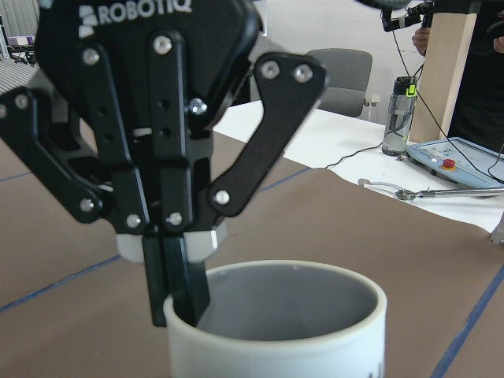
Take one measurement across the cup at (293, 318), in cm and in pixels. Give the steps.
Real size ≈ 7.1 cm
Edges: (166, 318), (384, 318)
Apparent size = 384 - 166 = 218 px
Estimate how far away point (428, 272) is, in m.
0.497
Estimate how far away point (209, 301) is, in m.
0.140
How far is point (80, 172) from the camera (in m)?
0.149
